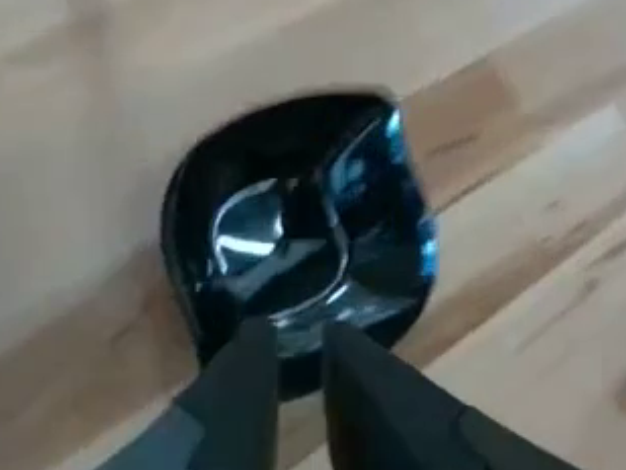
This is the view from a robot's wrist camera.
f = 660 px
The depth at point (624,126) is 12 inches.
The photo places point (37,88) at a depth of 7 inches.
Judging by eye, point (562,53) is 11 inches from the camera.
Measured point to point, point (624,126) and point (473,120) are 3 inches apart.
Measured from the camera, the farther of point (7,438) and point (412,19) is point (412,19).
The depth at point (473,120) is 10 inches.
